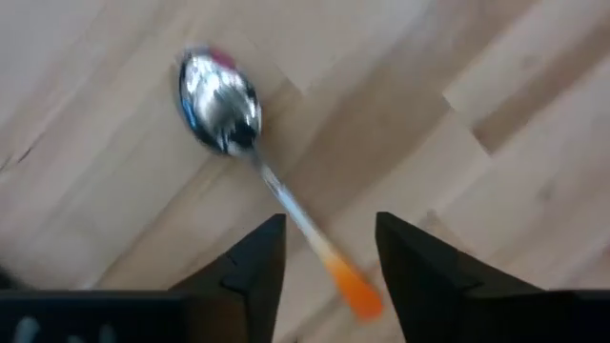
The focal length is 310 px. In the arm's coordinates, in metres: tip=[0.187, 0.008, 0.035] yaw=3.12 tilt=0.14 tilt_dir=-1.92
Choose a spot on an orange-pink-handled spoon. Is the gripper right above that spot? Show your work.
Orange-pink-handled spoon: pixel (272, 186)
Spot straight below the gripper: (324, 194)
Gap right in the image: about -0.025 m
Gap up in the image: about 0.004 m
Image right, in the arm's axes = (cos(yaw), sin(yaw)) = (cos(3.12), sin(3.12)) = (-1.000, 0.022)
Image up, in the arm's axes = (-sin(yaw), cos(yaw)) = (-0.022, -1.000)
Move = gap right * image right + gap up * image up = -0.025 * (-1.000, 0.022) + 0.004 * (-0.022, -1.000) = (0.025, -0.005) m
Goal = tip + move = (0.187, 0.008) + (0.025, -0.005) = (0.212, 0.003) m
Distance to move = sqrt(0.025^2 + (-0.005)^2) = 0.025 m
Lined up (within 0.02 m)? 0.025 >= 0.02, so no
